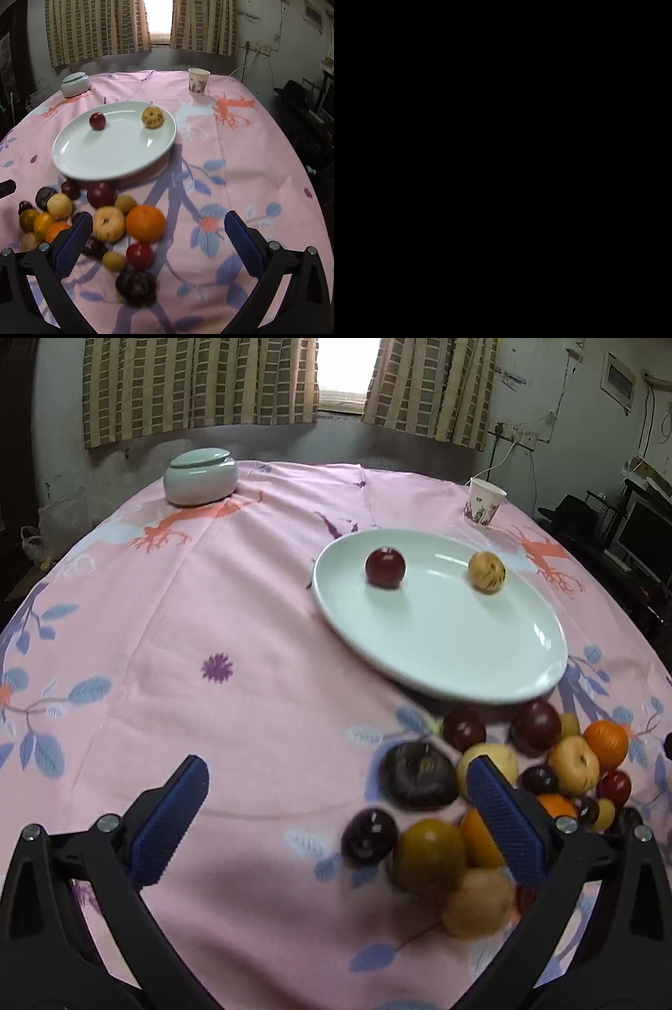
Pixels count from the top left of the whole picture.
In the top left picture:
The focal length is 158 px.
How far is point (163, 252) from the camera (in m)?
0.172
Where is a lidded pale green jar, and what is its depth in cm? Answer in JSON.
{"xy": [75, 84], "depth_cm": 51.2}
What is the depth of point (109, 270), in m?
0.147
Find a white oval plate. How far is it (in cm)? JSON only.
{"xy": [110, 156], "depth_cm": 28.0}
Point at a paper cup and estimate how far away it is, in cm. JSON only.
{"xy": [198, 81], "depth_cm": 43.5}
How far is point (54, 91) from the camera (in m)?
1.227
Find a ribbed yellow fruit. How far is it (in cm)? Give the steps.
Location: (153, 117)
Endpoints: (141, 117), (164, 117)
Span in pixels = 164 - 141 = 23 px
True span ≈ 4.9 cm
Distance = focal length × true span / span in pixels = 158 × 4.9 / 23 = 33.7 cm
